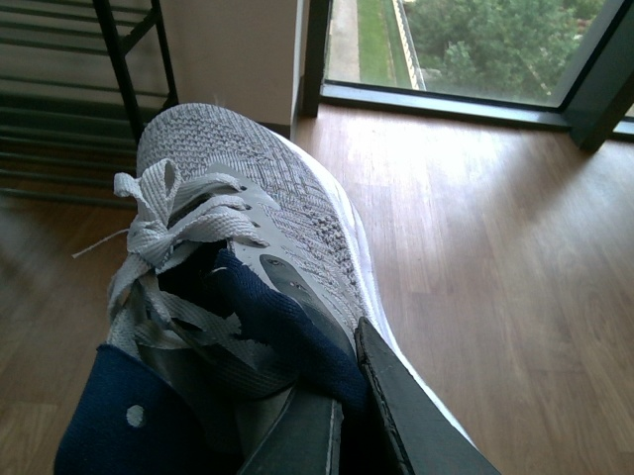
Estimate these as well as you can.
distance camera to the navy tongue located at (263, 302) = 80 millimeters
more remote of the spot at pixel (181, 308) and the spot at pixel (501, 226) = The spot at pixel (501, 226)
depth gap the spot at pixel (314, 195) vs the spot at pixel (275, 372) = 67 millimeters
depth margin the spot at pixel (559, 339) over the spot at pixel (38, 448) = 185 millimeters
